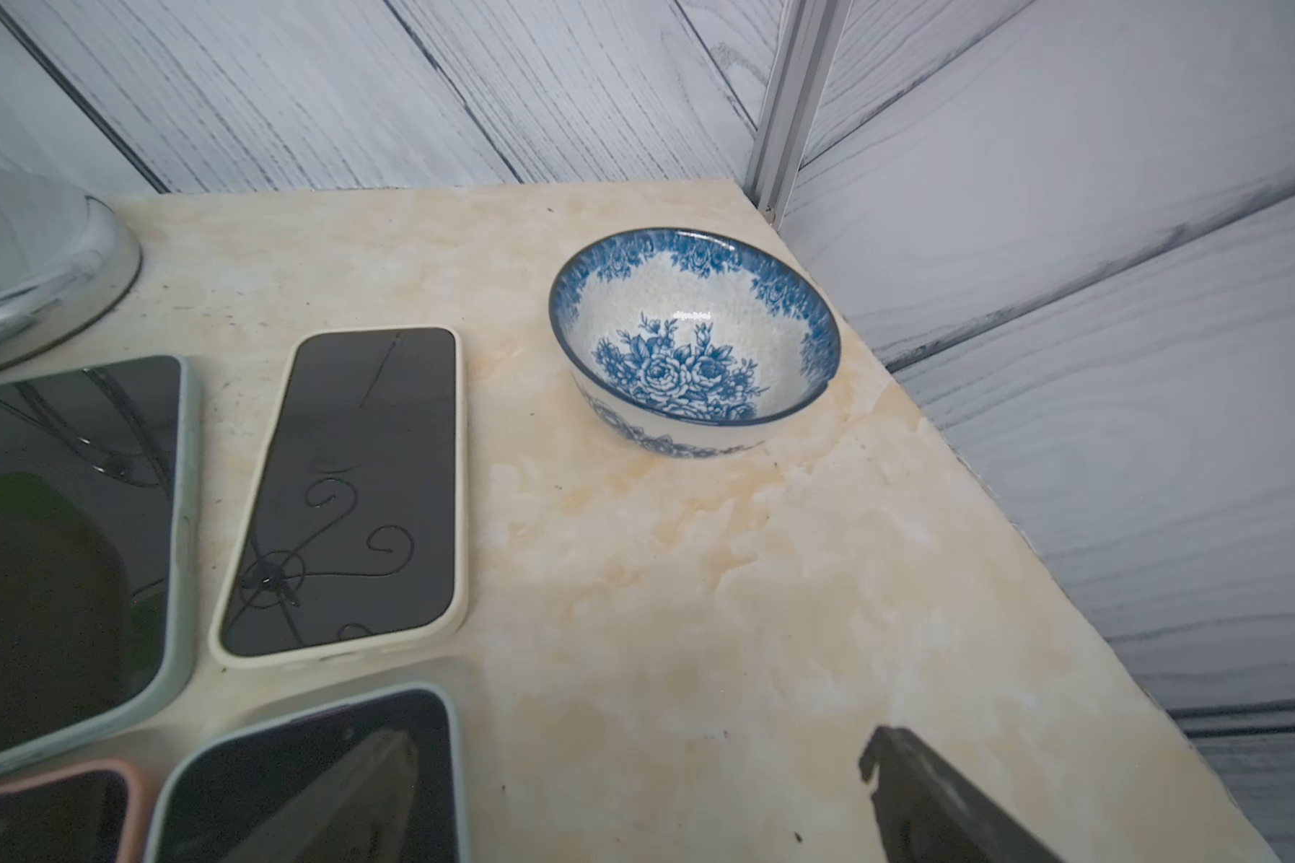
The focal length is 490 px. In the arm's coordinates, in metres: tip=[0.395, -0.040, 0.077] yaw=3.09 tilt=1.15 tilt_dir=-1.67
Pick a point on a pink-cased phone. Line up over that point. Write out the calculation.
Pink-cased phone: pixel (142, 786)
Spot straight below the gripper: (623, 782)
Gap right in the picture ≈ -0.126 m
Gap up in the picture ≈ -0.005 m
Picture right, in the arm's axes = (cos(yaw), sin(yaw)) = (cos(3.09), sin(3.09)) = (-0.999, 0.052)
Picture up, in the arm's axes = (-sin(yaw), cos(yaw)) = (-0.052, -0.999)
Move = gap right × picture right + gap up × picture up = -0.126 × (-0.999, 0.052) + (-0.005) × (-0.052, -0.999) = (0.126, -0.002) m
Goal = tip + move = (0.395, -0.040) + (0.126, -0.002) = (0.521, -0.042) m
Length of the move = √(0.126² + (-0.002)²) = 0.126 m
Lined up before the move (within 0.02 m)? 0.126 ≥ 0.02, so no
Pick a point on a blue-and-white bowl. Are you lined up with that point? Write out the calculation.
Blue-and-white bowl: pixel (695, 332)
Spot straight below the gripper: (623, 782)
Gap right in the picture ≈ 0.028 m
Gap up in the picture ≈ 0.172 m
Picture right, in the arm's axes = (cos(yaw), sin(yaw)) = (cos(3.09), sin(3.09)) = (-0.999, 0.052)
Picture up, in the arm's axes = (-sin(yaw), cos(yaw)) = (-0.052, -0.999)
Move = gap right × picture right + gap up × picture up = 0.028 × (-0.999, 0.052) + 0.172 × (-0.052, -0.999) = (-0.037, -0.170) m
Goal = tip + move = (0.395, -0.040) + (-0.037, -0.170) = (0.358, -0.210) m
Length of the move = √((-0.037)² + (-0.170)²) = 0.174 m
Lined up (within 0.02 m)? 0.174 ≥ 0.02, so no
